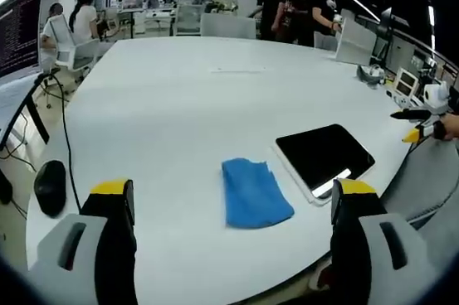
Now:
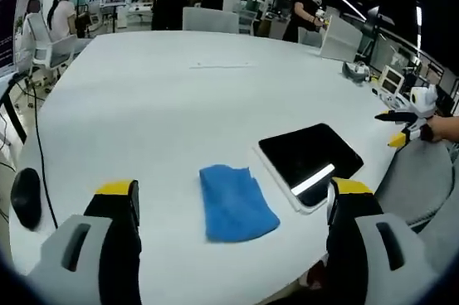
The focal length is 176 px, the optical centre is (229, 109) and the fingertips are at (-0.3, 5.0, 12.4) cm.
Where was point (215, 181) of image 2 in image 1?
[235, 173]
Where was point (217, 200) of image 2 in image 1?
[237, 190]
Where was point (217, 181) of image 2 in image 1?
[237, 173]
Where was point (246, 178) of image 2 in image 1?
[264, 171]
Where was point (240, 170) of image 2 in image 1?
[258, 164]
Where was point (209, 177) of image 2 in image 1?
[230, 169]
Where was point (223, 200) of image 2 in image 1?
[242, 190]
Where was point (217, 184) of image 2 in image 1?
[237, 176]
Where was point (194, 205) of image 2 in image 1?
[215, 195]
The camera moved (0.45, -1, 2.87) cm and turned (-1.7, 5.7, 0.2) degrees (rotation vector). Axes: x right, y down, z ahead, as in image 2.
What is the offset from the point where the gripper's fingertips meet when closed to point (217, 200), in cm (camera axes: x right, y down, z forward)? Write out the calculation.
Match in image 1: (237, 190)
Lens distortion: too large to triangulate
Depth by eye ≈ 21.0 cm
Right of the camera ≈ -1.6 cm
Down from the camera ≈ 12.0 cm
Offset = (right, down, depth) − fingertips = (-1.6, 12.0, 21.0) − (-0.3, 5.0, 12.4) = (-1.3, 7.0, 8.6) cm
Between the fingers? no
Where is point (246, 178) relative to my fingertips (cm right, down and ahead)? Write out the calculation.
Match in image 1: (264, 171)
Lens distortion: small
With the camera's turn undone = (264, 171) rotated by (1.7, -5.7, -0.2) degrees = (246, 164)
Parallax in y = 164 − 178 = -14 px
Pixels from centre = 164 − 109 = 55 px
Depth = (focal length × move down − pixels from centre × move ahead) ÷ parallax = (176 × (-1) − 55 × 2.87) ÷ (-14) = (-176 − 157.85) ÷ (-14) = -333.85 ÷ (-14) = 23.8 cm
Right of the camera ≈ 2.5 cm
Down from the camera ≈ 10.0 cm
Offset = (right, down, depth) − fingertips = (2.5, 10.0, 23.8) − (-0.3, 5.0, 12.4) = (2.8, 5.0, 11.4) cm
Between the fingers? no
